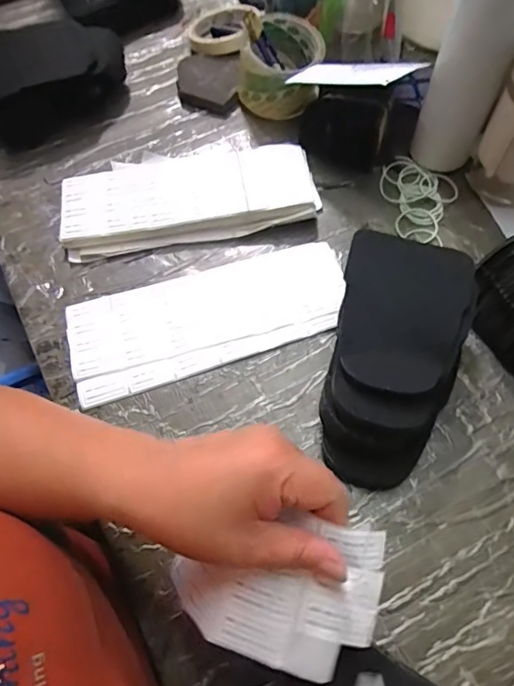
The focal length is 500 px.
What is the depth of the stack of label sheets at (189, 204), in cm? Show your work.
Edges: (60, 222), (313, 181)
Real span ≈ 27.0 cm
Apparent span = √((313 − 60)² + (222 − 181)²) = 256 px
Distance = focal length × real span ÷ apparent span = 500 × 27.0 ÷ 256 = 52.7 cm
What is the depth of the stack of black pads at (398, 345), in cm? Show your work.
Edges: (418, 242), (370, 489)
Real span ≈ 20.7 cm
Apparent span = √((418 − 370)² + (489 − 242)²) = 252 px
Distance = focal length × real span ÷ apparent span = 500 × 20.7 ÷ 252 = 41.1 cm
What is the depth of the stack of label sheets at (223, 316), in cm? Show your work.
Edges: (70, 360), (345, 282)
Real span ≈ 27.1 cm
Apparent span = √((345 − 70)² + (360 − 282)²) = 286 px
Distance = focal length × real span ÷ apparent span = 500 × 27.1 ÷ 286 = 47.4 cm
